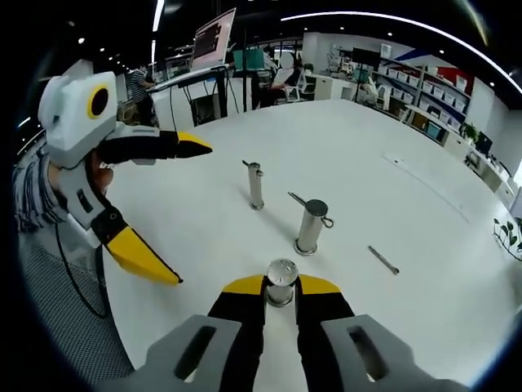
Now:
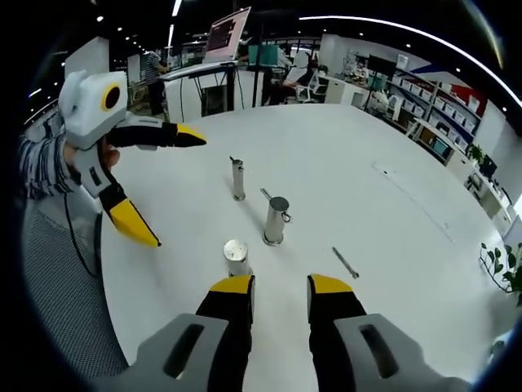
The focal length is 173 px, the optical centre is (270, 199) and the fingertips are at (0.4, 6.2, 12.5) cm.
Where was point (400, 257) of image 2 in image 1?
[430, 245]
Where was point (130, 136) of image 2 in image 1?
[123, 150]
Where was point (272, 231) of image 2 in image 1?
[306, 240]
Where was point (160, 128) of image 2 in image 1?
[158, 137]
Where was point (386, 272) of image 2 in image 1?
[421, 262]
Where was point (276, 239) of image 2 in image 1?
[311, 248]
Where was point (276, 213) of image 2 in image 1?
[313, 219]
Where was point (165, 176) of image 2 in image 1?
[169, 193]
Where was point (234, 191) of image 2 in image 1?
[251, 199]
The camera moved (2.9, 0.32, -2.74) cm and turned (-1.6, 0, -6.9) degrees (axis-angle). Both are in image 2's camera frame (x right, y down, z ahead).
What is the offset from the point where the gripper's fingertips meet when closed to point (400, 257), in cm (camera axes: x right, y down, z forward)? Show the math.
In image 1: (430, 245)
Lens distortion: too large to triangulate
Estimated depth ≈ 19.9 cm
Right of the camera ≈ 20.0 cm
Down from the camera ≈ 8.9 cm
From the fingertips = (right, down, depth) − fingertips = (20.0, 8.9, 19.9) − (0.4, 6.2, 12.5) = (19.6, 2.7, 7.4) cm
Would closing now pinch that exact spot? no
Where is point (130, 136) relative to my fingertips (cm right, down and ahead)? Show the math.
In image 1: (123, 150)
Lens distortion: too large to triangulate
Estimated depth ≈ 14.7 cm
Right of the camera ≈ -17.2 cm
Down from the camera ≈ -7.7 cm
From the fingertips = (right, down, depth) − fingertips = (-17.2, -7.7, 14.7) − (0.4, 6.2, 12.5) = (-17.6, -13.9, 2.2) cm
Would closing now pinch that exact spot? no
